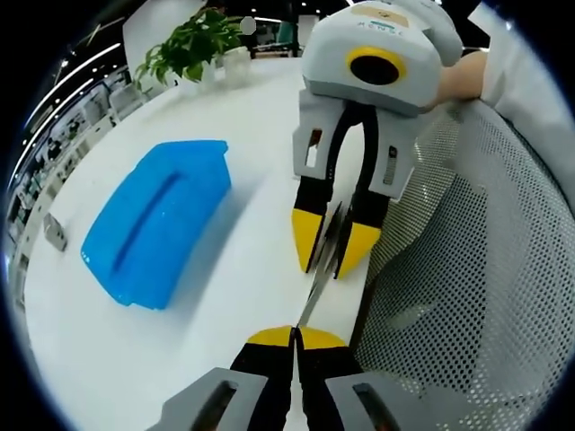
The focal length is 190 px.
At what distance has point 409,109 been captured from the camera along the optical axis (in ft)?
0.264

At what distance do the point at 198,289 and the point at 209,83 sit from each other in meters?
0.707

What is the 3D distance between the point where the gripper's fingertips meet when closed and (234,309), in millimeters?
55

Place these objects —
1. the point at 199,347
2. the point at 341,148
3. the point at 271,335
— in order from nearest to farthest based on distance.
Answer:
the point at 271,335
the point at 199,347
the point at 341,148

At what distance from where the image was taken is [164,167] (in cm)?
19.2

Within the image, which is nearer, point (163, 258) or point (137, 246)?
point (163, 258)

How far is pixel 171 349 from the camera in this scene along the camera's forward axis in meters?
0.109

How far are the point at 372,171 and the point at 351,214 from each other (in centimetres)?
3.2

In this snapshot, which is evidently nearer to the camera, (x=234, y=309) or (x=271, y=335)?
(x=271, y=335)

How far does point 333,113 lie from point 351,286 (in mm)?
128

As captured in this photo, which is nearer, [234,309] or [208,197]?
[234,309]

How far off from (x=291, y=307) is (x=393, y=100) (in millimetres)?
155

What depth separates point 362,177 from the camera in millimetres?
115

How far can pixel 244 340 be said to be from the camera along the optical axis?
0.120 meters

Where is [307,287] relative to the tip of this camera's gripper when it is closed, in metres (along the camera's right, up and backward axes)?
(0.004, 0.017, -0.027)

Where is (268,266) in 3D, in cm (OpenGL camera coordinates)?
(-2.4, -2.6, -15.2)

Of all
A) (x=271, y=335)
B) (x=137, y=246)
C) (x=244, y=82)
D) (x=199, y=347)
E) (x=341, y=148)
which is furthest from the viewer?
(x=244, y=82)

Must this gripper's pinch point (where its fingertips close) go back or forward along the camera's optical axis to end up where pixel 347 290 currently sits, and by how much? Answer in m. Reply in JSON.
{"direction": "forward", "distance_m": 0.026}

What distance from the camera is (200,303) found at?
0.133 meters

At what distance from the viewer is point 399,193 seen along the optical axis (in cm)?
10.8

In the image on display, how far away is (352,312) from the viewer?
0.132 meters

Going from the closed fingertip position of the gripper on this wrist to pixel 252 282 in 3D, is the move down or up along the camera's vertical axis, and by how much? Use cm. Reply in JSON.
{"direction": "up", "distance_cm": 2.0}

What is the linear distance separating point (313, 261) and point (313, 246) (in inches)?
1.04

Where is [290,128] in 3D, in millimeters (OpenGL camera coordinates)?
(-11, 170, -270)

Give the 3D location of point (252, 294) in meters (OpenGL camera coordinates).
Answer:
(-0.035, -0.047, -0.139)

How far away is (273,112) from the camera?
31.0 centimetres

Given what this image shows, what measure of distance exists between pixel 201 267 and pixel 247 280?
45 mm
